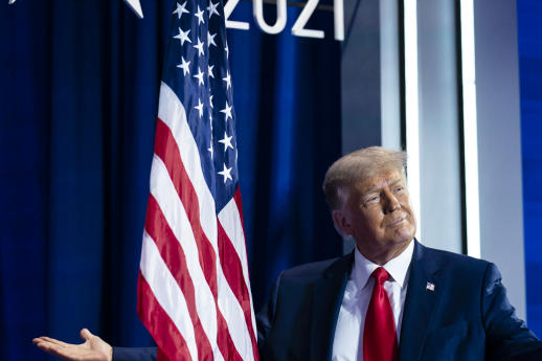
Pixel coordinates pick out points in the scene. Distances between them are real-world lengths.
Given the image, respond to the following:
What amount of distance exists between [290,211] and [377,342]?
1.53m

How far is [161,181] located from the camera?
559 cm

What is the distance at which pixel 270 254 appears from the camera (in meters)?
7.19

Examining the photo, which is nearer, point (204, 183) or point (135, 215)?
point (204, 183)

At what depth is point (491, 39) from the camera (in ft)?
25.1

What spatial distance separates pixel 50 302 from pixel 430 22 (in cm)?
157

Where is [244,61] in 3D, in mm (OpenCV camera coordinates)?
(-77, -344, 7362)

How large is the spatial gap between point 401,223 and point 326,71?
1.65 meters

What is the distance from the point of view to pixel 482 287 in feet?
19.0

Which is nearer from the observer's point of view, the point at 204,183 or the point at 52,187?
the point at 204,183

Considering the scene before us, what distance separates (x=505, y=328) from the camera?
18.7 feet

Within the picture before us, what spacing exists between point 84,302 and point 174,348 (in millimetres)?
1421

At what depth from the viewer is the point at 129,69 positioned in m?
7.08

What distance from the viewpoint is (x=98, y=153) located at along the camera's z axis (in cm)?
696

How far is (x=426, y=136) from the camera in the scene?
295 inches

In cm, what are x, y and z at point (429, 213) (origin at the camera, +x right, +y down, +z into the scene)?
(46, 10, 743)

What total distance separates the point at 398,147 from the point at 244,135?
49 centimetres

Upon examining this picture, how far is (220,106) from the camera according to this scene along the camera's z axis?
19.6 ft

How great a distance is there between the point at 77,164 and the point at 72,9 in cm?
44

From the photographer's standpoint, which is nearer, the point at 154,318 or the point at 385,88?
the point at 154,318

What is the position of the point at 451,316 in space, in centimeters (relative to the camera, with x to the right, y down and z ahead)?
(41, 31, 573)
